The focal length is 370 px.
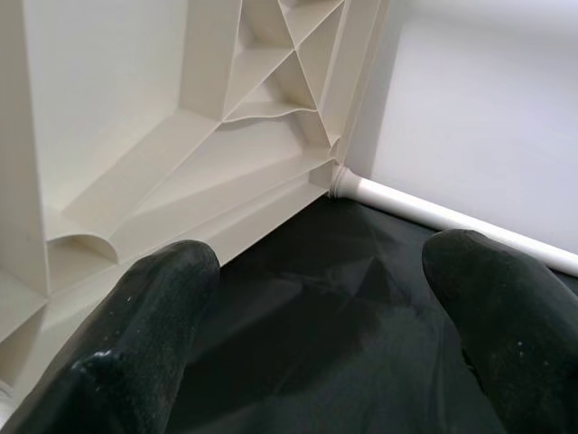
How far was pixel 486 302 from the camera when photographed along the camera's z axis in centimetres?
7.5

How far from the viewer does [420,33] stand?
0.478m

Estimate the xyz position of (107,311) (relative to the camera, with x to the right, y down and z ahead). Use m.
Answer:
(-0.032, 0.018, 0.064)

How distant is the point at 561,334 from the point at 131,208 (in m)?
0.168

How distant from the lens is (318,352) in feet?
0.908

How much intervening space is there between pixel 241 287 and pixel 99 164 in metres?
0.177

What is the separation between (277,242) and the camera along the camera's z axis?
408mm

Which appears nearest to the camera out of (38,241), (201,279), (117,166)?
(201,279)

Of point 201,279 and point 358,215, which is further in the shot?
point 358,215

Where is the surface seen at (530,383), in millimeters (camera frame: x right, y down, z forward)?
(42, 30, 63)

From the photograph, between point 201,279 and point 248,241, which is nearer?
point 201,279

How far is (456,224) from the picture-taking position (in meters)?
0.538

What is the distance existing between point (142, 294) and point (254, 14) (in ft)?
0.668

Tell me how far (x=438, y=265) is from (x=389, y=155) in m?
0.497

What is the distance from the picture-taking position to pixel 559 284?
0.065m

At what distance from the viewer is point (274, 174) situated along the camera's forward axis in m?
0.358

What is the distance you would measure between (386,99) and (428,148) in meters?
0.098

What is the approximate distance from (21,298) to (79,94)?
8.8 centimetres

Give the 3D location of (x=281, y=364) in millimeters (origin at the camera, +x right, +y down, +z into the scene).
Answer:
(-5, 107, 255)

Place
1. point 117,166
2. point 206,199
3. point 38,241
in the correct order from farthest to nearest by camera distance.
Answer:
point 206,199
point 117,166
point 38,241

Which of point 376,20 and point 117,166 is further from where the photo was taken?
point 376,20

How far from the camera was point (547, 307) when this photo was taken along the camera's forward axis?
0.062 meters

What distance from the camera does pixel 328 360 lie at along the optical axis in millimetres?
272
